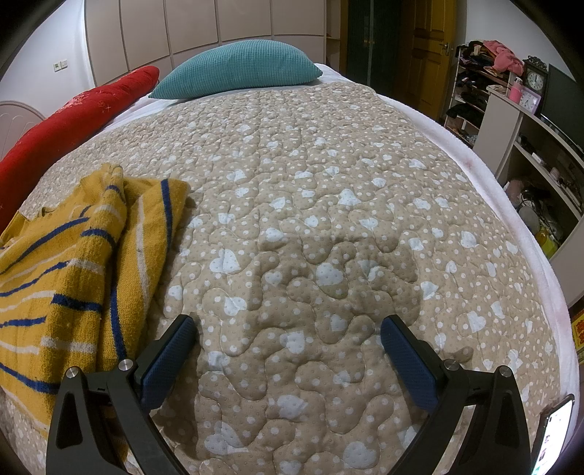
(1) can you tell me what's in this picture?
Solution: a gripper is held over a bed with a patterned quilted cover, a folded striped cloth and a couple of pillows, with cluttered shelves off to the right.
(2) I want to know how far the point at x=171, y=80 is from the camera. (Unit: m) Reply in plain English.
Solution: Looks like 0.395m.
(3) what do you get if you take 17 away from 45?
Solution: 28
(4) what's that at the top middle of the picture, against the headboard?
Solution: it's a teal pillow.
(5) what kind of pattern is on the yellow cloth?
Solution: dark blue and pale stripes
